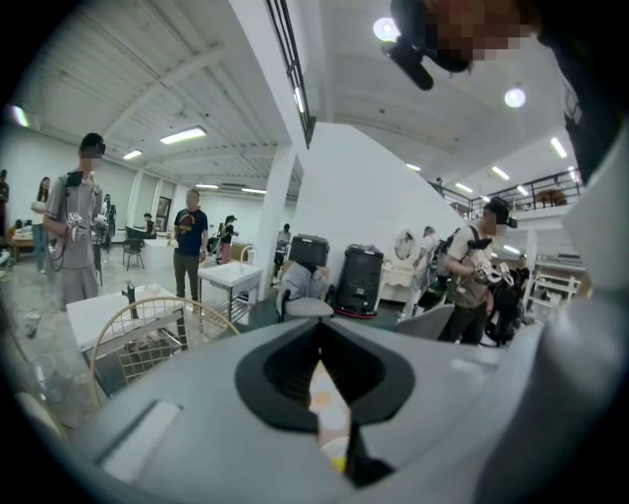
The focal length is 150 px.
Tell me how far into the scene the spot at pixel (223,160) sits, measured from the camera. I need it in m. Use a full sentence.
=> The distance between the lens and the spot at pixel (223,160) is 3.10 m.
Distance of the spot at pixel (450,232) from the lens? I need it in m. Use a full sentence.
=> Relative to the camera, the spot at pixel (450,232) sits at a depth of 2.67 m.
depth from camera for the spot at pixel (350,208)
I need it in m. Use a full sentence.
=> The spot at pixel (350,208) has a depth from the camera of 2.79 m.
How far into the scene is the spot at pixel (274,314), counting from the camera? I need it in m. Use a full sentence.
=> The spot at pixel (274,314) sits 1.79 m from the camera.
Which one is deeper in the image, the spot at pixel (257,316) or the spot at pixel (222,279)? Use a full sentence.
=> Comparing how far the spot at pixel (222,279) and the spot at pixel (257,316) are from the camera, the farther is the spot at pixel (257,316).
